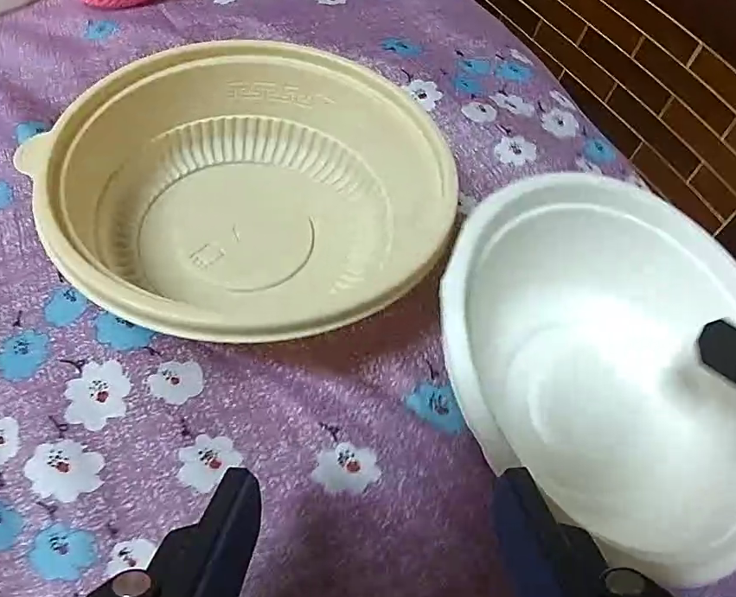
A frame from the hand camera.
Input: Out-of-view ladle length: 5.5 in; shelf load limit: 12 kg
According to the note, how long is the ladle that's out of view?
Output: 5.5 in
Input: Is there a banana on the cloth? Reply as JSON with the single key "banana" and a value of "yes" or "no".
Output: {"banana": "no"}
Input: Find the distance between the wide white foam bowl @ [602, 381] and the camera. Use millimetres. Tell me briefly.
Output: That's 195 millimeters.
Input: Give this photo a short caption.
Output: Two bowls on a floral cloth
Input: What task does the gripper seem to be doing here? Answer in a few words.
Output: Handling a white bowl
